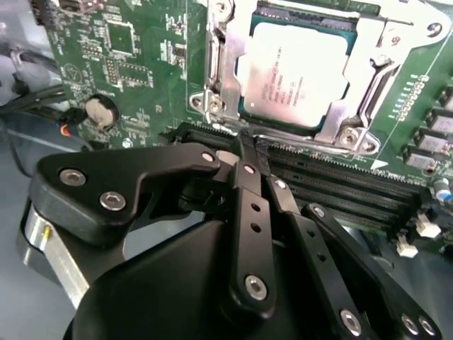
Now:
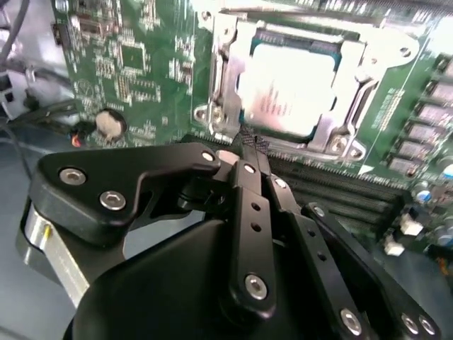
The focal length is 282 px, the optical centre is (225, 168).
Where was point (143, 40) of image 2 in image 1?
[131, 18]
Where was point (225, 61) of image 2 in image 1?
[222, 42]
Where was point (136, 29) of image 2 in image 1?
[122, 5]
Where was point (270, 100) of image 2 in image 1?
[273, 86]
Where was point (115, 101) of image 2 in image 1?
[105, 87]
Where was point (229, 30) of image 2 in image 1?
[226, 6]
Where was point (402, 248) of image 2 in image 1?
[416, 250]
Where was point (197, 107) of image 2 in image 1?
[192, 94]
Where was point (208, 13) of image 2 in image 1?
out of view
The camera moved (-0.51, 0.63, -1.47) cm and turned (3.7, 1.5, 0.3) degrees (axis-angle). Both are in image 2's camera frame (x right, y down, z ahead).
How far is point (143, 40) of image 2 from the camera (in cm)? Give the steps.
Match in image 1: (131, 18)
Lens distortion: small
Without the rotation = (131, 18) rotated by (-3.7, -1.5, -0.3) degrees = (125, 40)
Disparity in x = 125 - 143 = -18 px
Pixels from centre = 125 - 225 = -100 px
Depth = (focal length · move right - pixels from centre · move ahead) / disparity = (282 · (-0.51) - (-100) · (-1.47)) / (-18) = (-143.82 - 147) / (-18) = -290.82 / (-18) = 16.2 cm
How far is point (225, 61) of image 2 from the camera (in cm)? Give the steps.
Match in image 1: (222, 42)
Lens distortion: small
Without the rotation = (222, 42) rotated by (-3.7, -1.5, -0.3) degrees = (214, 63)
Disparity in x = 214 - 225 = -11 px
Pixels from centre = 214 - 225 = -11 px
Depth = (focal length · move right - pixels from centre · move ahead) / disparity = (282 · (-0.51) - (-11) · (-1.47)) / (-11) = (-143.82 - 16.17) / (-11) = -159.99 / (-11) = 14.5 cm
